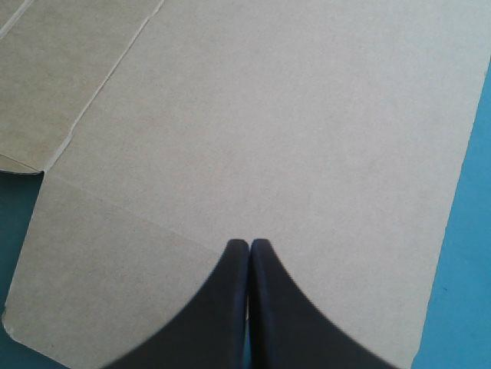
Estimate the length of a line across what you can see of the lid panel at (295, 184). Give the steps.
Physical size ≈ 30.6 cm
Edge pixels: (43, 184), (456, 184)
Size in the image = 456 - 43 = 413 px
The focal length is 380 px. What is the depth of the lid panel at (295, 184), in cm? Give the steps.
Depth = focal length * physical size / size in the image = 380 * 30.6 / 413 = 28.2 cm
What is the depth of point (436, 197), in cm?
29.0
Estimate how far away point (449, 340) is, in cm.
25.8
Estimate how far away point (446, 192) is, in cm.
29.2
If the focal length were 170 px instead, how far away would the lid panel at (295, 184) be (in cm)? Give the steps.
Depth = focal length * physical size / size in the image = 170 * 30.6 / 413 = 12.6 cm
